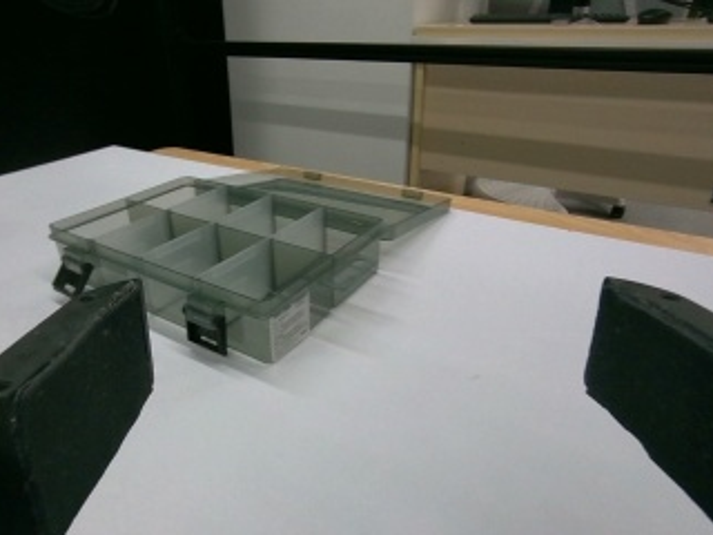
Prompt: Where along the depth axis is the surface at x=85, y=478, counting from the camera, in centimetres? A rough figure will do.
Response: 7

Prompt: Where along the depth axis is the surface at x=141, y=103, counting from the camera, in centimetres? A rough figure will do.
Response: 148

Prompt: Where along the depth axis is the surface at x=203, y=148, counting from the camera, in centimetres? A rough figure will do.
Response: 174

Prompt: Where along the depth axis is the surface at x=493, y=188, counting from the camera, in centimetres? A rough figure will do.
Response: 198

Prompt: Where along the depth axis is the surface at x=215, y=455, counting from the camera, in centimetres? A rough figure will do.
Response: 20

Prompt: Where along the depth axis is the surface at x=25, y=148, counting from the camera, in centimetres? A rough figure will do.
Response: 120

